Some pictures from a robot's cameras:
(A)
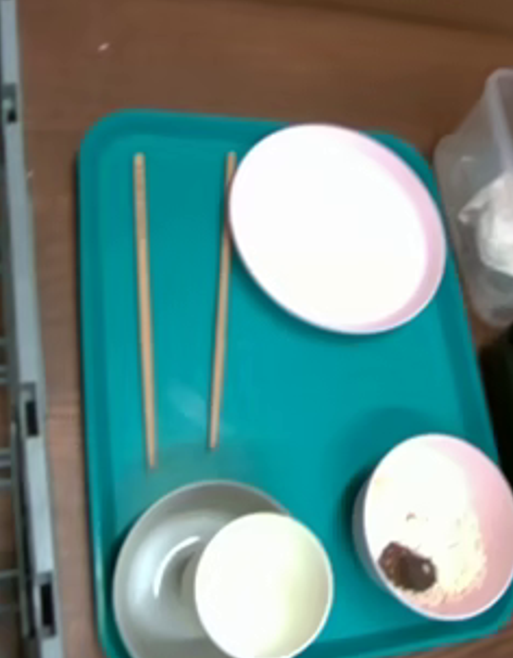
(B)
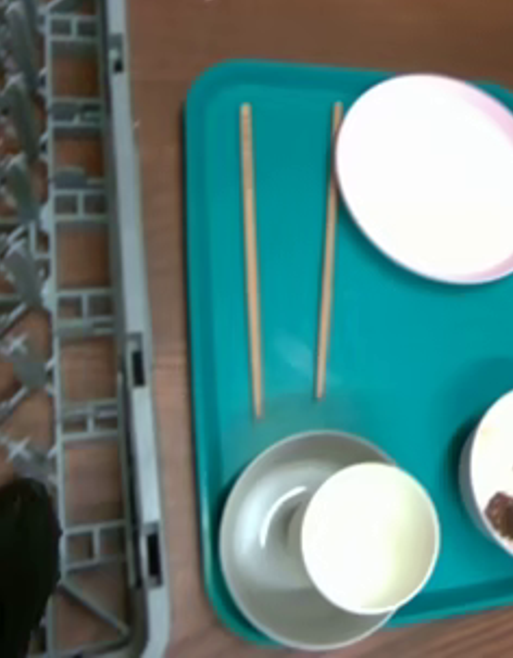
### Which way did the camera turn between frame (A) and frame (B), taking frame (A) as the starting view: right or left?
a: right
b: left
b: left

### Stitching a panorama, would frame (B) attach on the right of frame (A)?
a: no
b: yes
a: no

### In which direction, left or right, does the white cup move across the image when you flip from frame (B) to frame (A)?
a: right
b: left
b: left

